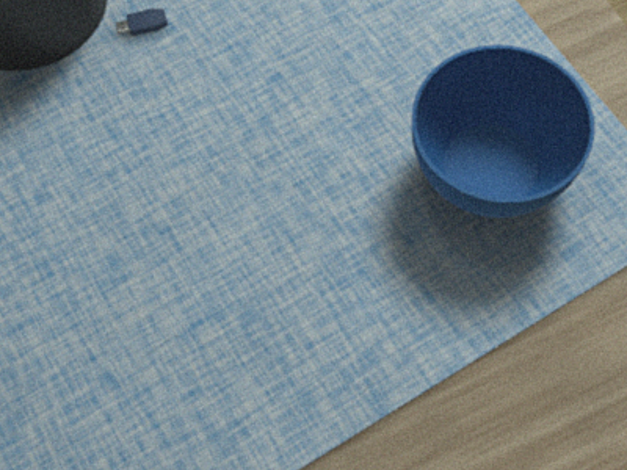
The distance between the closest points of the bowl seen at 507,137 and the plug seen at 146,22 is 16 centimeters.
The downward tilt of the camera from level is 65 degrees.
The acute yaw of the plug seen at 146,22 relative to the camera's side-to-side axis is 15 degrees.
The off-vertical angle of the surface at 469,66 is 7 degrees.
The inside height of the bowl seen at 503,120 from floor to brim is 5 centimeters.
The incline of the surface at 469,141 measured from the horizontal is 0 degrees.
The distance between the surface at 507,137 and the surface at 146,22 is 22 centimeters.
